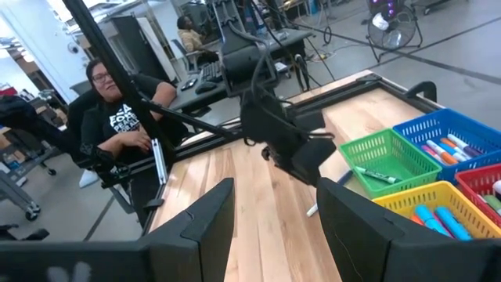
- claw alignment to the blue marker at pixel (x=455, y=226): right 26.0 centimetres and down 16.7 centimetres
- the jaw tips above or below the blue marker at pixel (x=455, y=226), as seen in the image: above
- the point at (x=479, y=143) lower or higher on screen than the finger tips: higher
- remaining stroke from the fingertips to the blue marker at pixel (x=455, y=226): 17.6 centimetres
